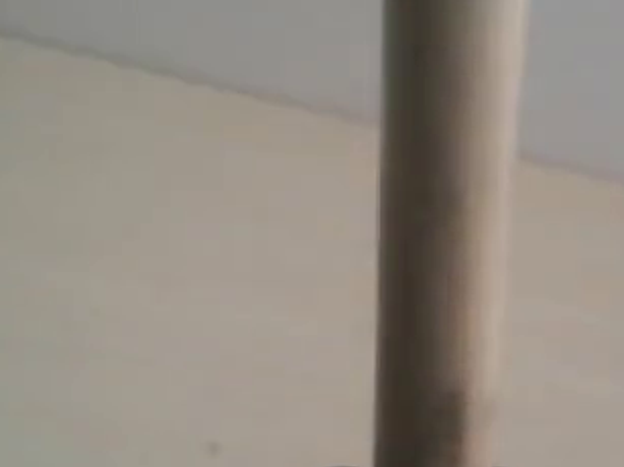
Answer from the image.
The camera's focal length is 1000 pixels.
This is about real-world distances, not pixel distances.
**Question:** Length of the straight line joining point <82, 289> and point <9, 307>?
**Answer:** Going straight from point <82, 289> to point <9, 307> covers 2.5 cm.

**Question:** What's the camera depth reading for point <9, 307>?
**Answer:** From the viewpoint of this photo, point <9, 307> is 33.3 cm away.

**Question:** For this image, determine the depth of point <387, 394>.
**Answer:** Point <387, 394> lies at roughly 8.1 cm from the camera.

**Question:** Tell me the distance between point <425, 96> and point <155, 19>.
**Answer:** Point <425, 96> and point <155, 19> are 41.3 cm apart.

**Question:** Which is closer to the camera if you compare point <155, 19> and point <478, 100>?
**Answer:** In the depth comparison of point <155, 19> and point <478, 100>, the closer one is point <478, 100>.

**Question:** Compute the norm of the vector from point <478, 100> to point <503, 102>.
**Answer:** The distance from point <478, 100> to point <503, 102> is 0.2 cm.

